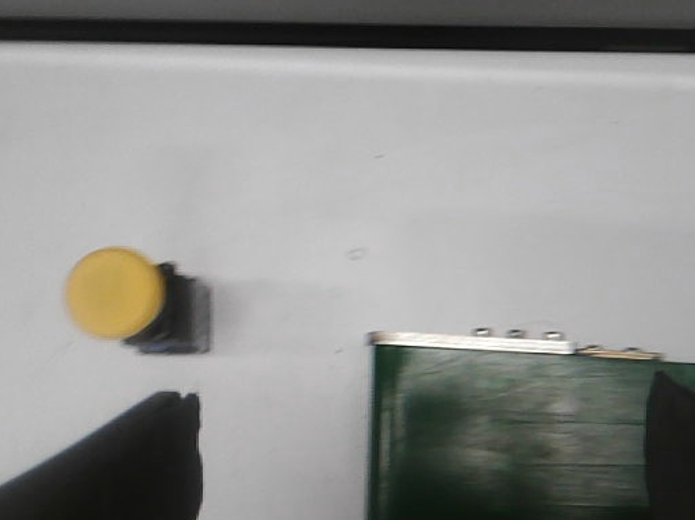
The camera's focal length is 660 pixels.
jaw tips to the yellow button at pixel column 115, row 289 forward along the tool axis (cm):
15
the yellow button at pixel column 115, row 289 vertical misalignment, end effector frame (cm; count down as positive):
2
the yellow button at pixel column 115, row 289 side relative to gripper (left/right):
left
